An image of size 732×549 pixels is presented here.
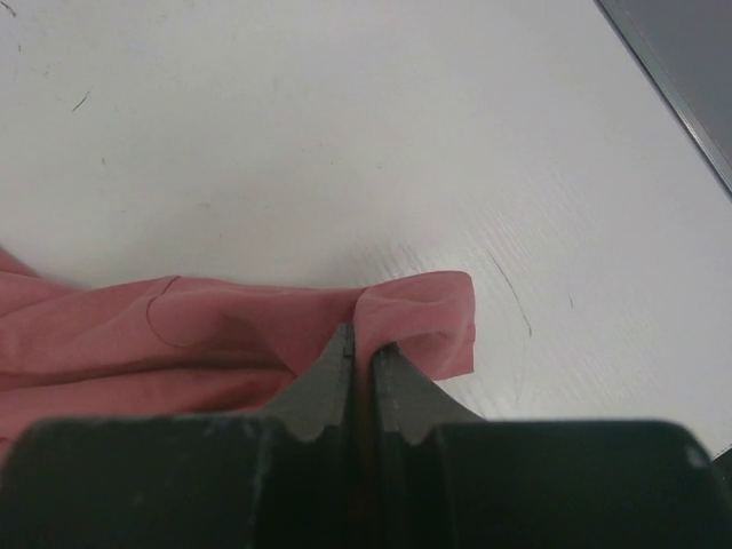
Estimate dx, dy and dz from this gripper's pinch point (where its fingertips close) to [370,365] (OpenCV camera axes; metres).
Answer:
(0.002, 0.004, -0.038)

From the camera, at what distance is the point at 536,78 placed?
0.261 metres

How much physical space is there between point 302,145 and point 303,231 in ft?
0.160

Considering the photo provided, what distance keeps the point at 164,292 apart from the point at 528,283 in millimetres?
192

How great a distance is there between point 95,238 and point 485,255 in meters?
0.212

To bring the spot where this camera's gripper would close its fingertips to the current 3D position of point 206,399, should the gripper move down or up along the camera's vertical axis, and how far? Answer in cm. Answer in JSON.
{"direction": "down", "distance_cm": 3.9}

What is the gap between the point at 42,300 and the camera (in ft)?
0.737

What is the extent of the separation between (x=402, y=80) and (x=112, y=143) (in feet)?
0.545

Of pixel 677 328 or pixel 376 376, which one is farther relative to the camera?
pixel 677 328

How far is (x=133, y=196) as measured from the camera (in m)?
0.240

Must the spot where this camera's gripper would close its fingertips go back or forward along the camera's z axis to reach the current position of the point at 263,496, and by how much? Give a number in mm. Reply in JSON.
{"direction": "back", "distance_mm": 116}

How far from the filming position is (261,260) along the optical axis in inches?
9.40

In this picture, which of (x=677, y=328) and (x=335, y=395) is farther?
(x=677, y=328)

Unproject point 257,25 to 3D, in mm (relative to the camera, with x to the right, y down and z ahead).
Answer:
(-64, -149, 258)

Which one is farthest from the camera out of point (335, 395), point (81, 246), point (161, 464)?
point (81, 246)

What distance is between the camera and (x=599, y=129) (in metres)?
0.258

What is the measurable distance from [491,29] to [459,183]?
0.102 metres

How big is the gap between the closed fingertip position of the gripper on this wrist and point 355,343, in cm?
2.9

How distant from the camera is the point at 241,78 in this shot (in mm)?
251

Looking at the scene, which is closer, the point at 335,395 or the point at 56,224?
the point at 335,395

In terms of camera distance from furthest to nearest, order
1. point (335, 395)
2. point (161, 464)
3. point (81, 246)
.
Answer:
point (81, 246), point (335, 395), point (161, 464)

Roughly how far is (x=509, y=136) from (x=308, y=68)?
12.2 centimetres

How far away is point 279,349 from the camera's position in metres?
0.197

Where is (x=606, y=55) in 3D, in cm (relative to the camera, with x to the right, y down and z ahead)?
(14.5, -13.6, 26.5)

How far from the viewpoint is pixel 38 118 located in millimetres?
244

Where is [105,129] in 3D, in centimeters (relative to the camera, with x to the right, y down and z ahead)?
(-14.6, -8.4, 24.5)

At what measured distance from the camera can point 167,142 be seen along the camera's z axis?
24.5 centimetres
